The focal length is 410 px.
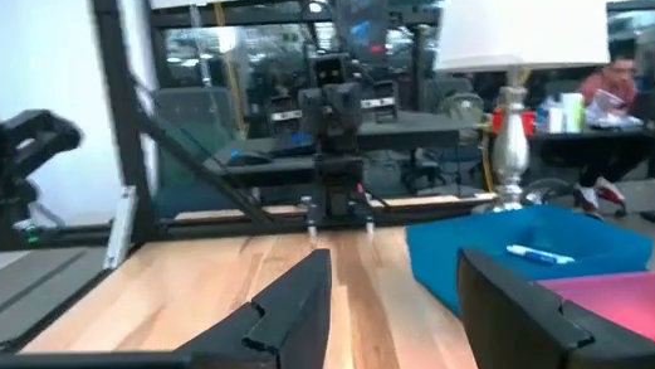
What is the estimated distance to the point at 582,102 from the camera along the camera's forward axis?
7.280 feet

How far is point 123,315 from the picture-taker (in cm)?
51.7

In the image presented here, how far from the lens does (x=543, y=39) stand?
0.52 meters

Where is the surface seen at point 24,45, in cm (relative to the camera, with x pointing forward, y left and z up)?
(243.2, 169.1, 77.3)

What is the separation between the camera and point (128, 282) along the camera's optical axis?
2.002 feet

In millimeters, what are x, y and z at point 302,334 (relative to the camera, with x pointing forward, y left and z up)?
(73, 4, -27)

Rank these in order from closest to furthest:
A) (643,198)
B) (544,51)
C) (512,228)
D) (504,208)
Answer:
(544,51) < (512,228) < (504,208) < (643,198)

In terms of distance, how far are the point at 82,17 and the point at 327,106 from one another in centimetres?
289.1

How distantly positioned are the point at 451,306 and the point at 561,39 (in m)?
0.38

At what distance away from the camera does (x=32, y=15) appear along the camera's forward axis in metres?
2.48

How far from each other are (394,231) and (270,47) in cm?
298.0

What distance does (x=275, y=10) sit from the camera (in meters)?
3.35

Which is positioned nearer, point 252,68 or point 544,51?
point 544,51

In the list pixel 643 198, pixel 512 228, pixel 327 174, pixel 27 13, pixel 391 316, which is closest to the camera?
pixel 391 316

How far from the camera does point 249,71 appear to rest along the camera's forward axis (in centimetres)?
343.4

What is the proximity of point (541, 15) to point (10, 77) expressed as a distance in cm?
275.9

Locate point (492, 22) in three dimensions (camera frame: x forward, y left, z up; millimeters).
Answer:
(541, -224, 220)

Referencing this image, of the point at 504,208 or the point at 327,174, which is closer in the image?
the point at 504,208

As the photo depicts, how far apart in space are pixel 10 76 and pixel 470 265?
2.94 m

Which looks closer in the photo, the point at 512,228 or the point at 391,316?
the point at 391,316

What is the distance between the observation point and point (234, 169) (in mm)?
1107

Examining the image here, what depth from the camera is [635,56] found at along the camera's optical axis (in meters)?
2.98

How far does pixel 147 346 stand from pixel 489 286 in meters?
0.46
